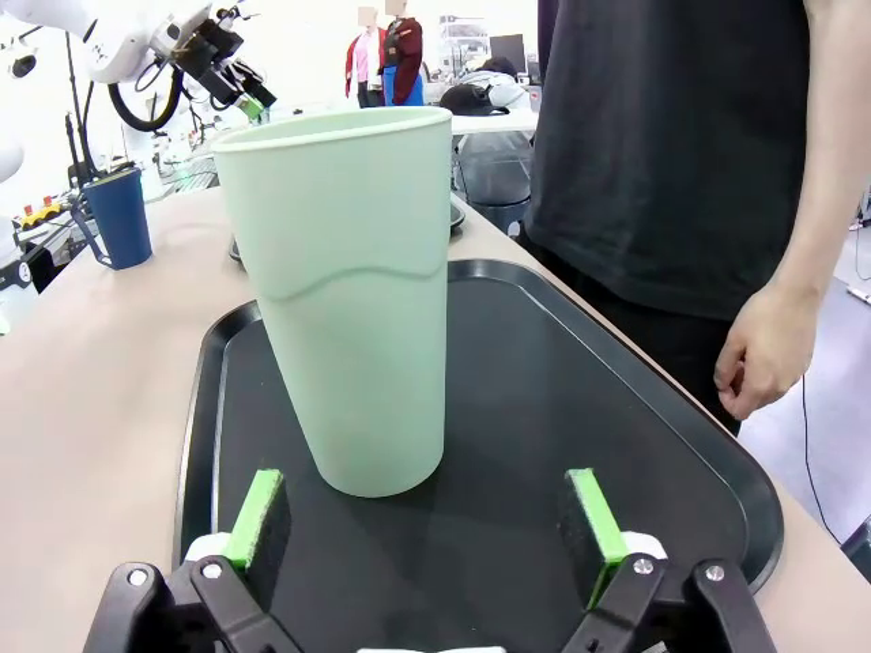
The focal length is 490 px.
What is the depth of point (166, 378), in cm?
32.9
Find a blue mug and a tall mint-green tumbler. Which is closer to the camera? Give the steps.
Blue mug: at (120, 216), depth ~ 50.3 cm
Tall mint-green tumbler: at (358, 286), depth ~ 16.0 cm
Compare the depths: 16.0 < 50.3
Answer: tall mint-green tumbler
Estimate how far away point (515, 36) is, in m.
3.31
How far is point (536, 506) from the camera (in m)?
0.21
